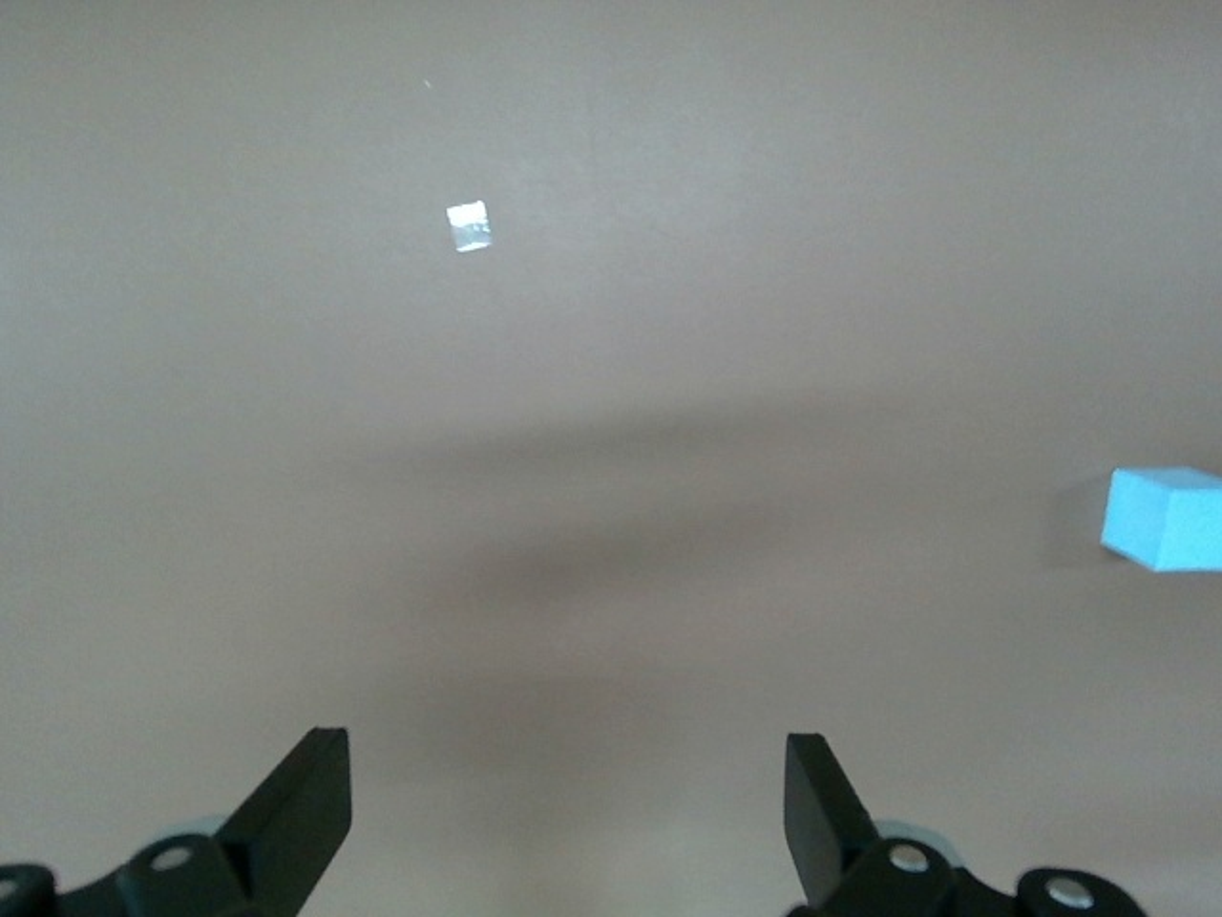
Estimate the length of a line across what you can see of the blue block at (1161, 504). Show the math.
Real size ~ 7.5 cm
Edge pixels: (1161, 469), (1161, 570)
Size in pixels = 570 - 469 = 101 px
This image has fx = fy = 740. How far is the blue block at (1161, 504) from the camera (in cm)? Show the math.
Distance = focal length * real size / size in pixels = 740 * 7.5 / 101 = 55.0 cm
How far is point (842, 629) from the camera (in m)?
0.579
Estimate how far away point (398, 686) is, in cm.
58.2
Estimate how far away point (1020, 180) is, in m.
0.500
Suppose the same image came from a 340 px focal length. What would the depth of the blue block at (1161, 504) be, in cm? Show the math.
Distance = focal length * real size / size in pixels = 340 * 7.5 / 101 = 25.2 cm
